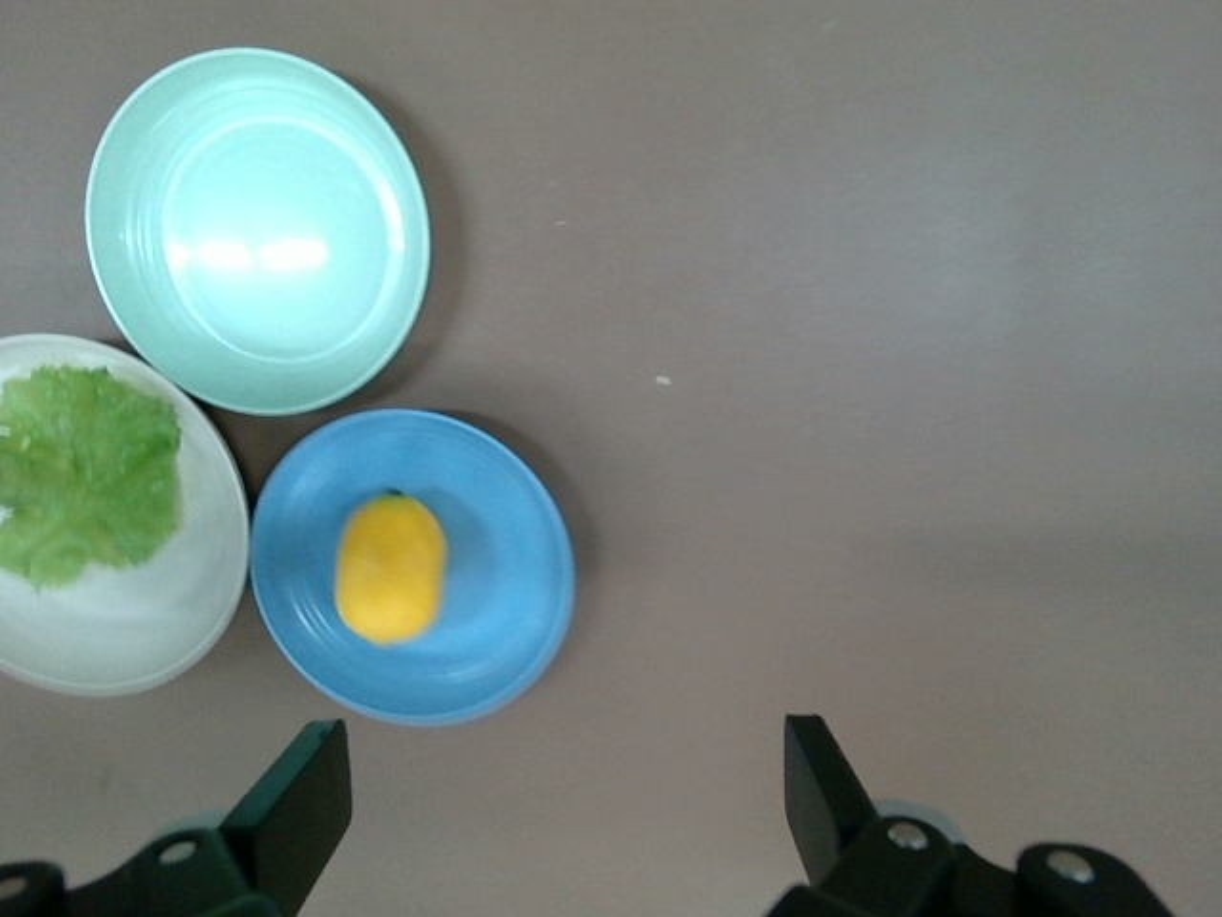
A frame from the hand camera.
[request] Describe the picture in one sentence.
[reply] Two dark gripper fingers reach over a grayish-brown surface with three round plates: an empty mint-green one, a white one holding leafy green lettuce, and a blue one holding a yellow lemon-like object.
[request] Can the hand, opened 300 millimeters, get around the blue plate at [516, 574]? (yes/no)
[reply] yes
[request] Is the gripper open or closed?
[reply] It is open.
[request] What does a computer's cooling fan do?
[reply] It moves air to carry heat away from the computer's parts.
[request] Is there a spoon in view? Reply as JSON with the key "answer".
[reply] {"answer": "no"}
